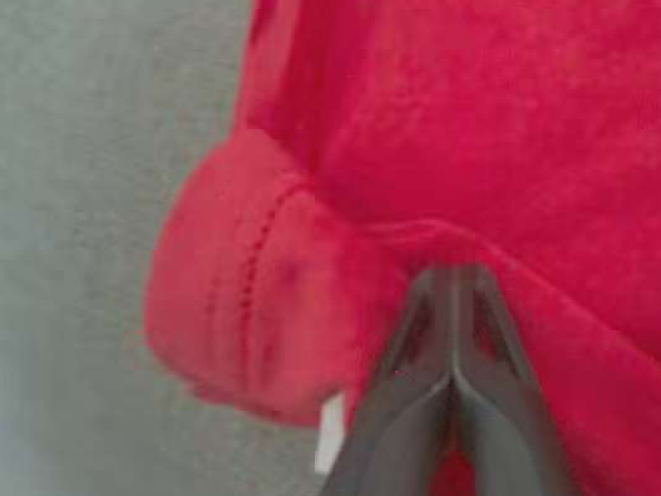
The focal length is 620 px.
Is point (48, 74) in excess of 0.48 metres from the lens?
no
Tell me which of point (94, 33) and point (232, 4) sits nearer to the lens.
point (232, 4)
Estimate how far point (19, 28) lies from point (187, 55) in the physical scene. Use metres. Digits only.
0.078
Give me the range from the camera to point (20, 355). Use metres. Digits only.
0.195
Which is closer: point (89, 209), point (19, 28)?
point (89, 209)
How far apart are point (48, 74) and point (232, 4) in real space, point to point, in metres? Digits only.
0.070
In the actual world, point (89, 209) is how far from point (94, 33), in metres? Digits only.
0.055
